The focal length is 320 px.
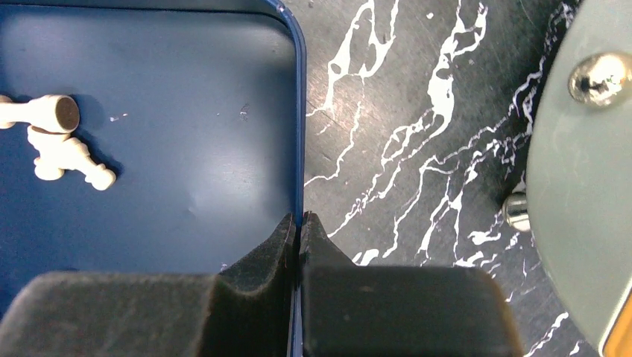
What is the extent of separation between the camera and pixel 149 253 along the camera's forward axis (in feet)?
0.622

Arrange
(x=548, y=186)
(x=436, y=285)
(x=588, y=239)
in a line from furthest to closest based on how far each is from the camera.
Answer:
1. (x=548, y=186)
2. (x=588, y=239)
3. (x=436, y=285)

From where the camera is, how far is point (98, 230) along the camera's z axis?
184mm

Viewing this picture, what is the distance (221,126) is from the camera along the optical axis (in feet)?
0.557

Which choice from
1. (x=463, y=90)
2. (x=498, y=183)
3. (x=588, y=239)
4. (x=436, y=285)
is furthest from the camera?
(x=498, y=183)

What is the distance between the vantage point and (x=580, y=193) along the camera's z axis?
5.72 inches

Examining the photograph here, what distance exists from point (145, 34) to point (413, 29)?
13.6 cm

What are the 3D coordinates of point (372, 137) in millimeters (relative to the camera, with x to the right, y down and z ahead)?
(33, -26, 190)

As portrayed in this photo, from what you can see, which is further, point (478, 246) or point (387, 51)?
point (478, 246)

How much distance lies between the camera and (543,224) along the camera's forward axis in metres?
0.165

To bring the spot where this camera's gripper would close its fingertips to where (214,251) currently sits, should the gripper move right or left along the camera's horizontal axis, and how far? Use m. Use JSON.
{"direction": "left", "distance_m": 0.053}

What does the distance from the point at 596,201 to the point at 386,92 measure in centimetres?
11.0

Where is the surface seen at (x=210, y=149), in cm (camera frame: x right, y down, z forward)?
(-5.7, -1.7, 17.3)

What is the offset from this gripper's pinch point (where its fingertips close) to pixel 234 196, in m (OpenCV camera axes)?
(-0.038, -0.009, 0.033)

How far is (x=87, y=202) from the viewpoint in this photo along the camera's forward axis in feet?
0.586

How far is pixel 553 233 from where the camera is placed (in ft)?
0.522

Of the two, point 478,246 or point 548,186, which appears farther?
point 478,246

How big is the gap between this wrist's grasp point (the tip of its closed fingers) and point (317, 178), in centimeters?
5.0

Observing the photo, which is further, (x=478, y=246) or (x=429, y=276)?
(x=478, y=246)

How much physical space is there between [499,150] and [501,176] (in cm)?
1.8

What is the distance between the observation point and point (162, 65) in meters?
0.159

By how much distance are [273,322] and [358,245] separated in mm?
156

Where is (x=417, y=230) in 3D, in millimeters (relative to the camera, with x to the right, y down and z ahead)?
(67, 32, 214)

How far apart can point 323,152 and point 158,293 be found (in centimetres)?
16.1

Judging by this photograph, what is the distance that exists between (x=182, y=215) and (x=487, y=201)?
19.3 cm

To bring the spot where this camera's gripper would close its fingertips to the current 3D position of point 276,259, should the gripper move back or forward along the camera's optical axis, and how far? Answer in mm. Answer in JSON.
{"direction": "back", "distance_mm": 61}

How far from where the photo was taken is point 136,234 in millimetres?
186
